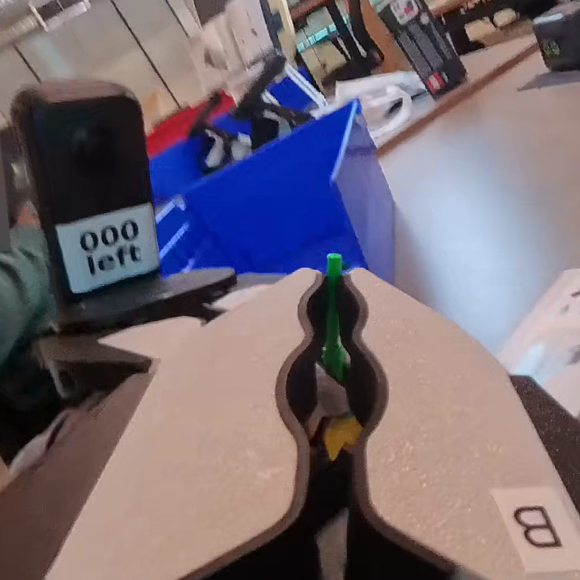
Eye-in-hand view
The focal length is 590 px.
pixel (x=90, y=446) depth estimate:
0.084 metres
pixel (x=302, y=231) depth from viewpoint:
0.629 metres
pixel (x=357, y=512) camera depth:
0.074 metres
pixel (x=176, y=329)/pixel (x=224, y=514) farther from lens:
pixel (x=176, y=329)
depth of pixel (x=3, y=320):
0.911 metres
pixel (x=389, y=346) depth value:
0.101 metres
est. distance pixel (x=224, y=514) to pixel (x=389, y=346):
0.042 metres
